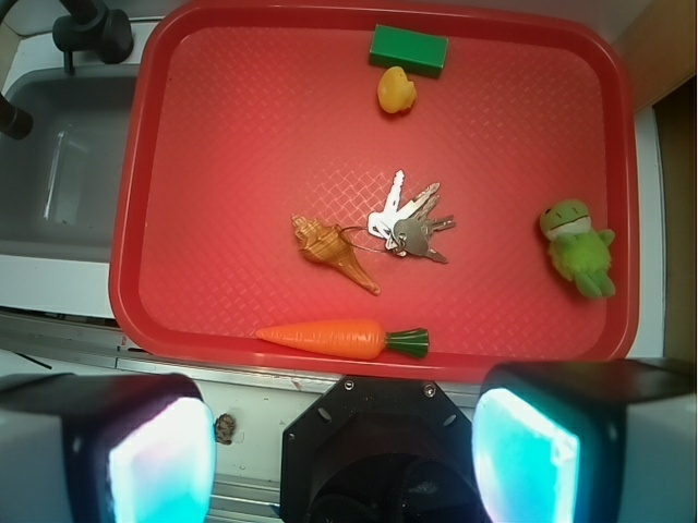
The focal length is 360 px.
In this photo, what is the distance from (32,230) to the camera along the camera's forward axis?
0.316 meters

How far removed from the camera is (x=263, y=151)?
0.296 metres

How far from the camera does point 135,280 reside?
0.950 feet

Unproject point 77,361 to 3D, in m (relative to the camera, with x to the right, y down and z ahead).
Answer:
(-0.222, 0.083, 0.301)

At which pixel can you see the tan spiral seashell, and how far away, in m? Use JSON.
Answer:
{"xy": [331, 251], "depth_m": 0.277}

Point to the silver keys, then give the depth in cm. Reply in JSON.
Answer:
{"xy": [407, 227], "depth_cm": 27.8}

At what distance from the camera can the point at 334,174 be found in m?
0.292

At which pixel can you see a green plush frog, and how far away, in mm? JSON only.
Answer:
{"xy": [578, 246], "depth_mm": 253}

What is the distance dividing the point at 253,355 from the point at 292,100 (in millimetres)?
210

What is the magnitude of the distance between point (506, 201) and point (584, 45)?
15.8 centimetres

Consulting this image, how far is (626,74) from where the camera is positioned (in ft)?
0.910

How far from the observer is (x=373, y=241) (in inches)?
11.24

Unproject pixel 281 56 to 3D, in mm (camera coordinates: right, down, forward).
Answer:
(-43, -182, 303)

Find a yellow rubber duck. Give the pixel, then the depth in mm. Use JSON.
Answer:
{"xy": [396, 90], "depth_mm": 278}

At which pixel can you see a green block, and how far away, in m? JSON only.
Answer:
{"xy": [409, 50], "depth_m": 0.285}

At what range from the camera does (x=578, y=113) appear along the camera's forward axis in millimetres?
288

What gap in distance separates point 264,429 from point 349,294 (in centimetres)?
12.7

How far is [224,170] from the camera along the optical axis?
0.970 feet

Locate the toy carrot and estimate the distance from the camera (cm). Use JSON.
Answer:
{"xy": [339, 338], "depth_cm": 26.6}

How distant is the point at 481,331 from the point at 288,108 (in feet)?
0.786
